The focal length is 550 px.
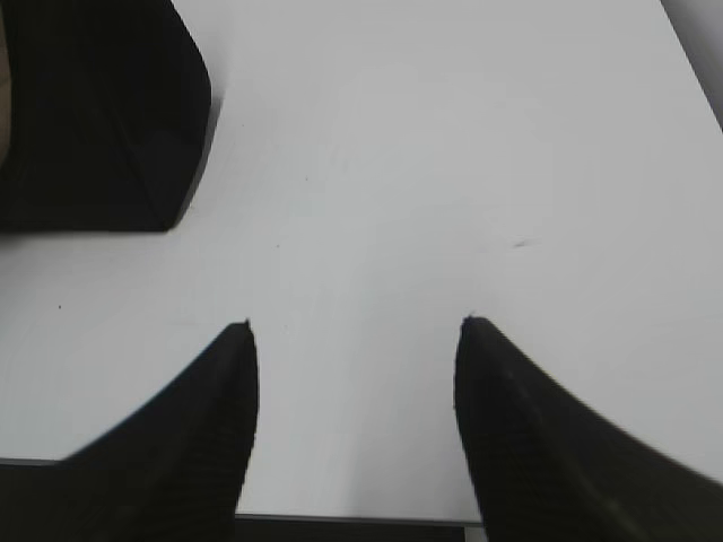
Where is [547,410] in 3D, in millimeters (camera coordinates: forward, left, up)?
(83, -27, -24)

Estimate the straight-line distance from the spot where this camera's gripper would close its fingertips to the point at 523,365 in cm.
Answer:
3.8

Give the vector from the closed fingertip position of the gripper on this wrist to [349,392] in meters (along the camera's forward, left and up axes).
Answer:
(0.233, 0.008, -0.065)

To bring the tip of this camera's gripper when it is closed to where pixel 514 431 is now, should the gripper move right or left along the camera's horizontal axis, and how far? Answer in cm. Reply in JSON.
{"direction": "right", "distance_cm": 2.4}

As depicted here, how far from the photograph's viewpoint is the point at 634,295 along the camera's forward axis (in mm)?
392

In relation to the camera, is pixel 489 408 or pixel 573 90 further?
pixel 573 90

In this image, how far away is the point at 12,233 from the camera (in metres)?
0.437

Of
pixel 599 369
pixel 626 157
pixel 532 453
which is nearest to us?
pixel 532 453

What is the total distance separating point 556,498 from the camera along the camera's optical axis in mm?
68

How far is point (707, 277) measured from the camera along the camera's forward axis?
400 mm

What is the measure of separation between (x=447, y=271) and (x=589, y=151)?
0.179m

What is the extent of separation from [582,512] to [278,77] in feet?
1.762

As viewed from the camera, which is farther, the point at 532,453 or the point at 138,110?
the point at 138,110

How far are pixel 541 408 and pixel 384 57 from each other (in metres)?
0.527

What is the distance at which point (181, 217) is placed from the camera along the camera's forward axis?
0.444 metres

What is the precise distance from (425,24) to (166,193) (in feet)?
1.116

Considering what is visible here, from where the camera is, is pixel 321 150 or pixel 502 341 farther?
pixel 321 150

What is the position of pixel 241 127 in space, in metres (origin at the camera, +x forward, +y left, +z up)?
(0.505, 0.112, 0.112)

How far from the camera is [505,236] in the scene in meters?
0.425

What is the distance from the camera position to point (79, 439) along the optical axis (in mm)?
341

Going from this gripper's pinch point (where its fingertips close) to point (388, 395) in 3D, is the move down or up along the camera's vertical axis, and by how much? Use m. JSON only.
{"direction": "down", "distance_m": 0.067}

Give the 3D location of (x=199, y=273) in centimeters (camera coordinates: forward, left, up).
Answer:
(41.1, 12.2, -1.7)

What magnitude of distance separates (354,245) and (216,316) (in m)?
0.114

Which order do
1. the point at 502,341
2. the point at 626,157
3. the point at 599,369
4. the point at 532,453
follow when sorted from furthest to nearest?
1. the point at 626,157
2. the point at 599,369
3. the point at 502,341
4. the point at 532,453

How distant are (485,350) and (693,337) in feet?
1.105

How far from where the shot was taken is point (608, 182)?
455 mm

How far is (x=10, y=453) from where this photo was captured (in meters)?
0.337
